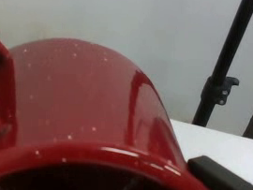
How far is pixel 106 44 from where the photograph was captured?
1.118 metres

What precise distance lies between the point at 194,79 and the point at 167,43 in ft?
0.353

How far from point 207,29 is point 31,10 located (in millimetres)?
333

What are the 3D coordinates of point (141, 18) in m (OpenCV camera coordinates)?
(0.028, -0.143, 1.063)

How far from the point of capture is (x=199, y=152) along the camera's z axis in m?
0.602

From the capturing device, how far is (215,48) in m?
1.094

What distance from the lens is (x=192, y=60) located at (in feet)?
3.686

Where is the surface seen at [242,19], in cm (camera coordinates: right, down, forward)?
(13.5, -8.9, 67.8)

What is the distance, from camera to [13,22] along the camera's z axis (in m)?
1.106

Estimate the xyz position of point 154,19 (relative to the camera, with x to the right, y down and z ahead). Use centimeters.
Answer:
(5.1, -14.1, 106.2)

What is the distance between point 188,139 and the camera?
61.4cm

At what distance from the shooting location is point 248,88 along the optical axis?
1114 millimetres

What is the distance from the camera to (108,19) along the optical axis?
1073 mm

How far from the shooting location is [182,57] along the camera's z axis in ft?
3.676
